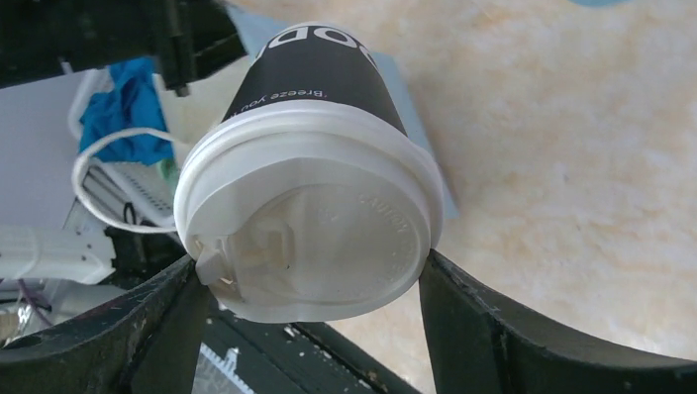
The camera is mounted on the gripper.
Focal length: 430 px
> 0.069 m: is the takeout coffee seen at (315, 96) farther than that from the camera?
yes
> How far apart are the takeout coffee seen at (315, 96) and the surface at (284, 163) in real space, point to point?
0.025 m
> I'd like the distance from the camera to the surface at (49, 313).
0.838 m
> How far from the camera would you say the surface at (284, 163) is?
0.111 m
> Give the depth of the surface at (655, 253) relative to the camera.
0.444 m
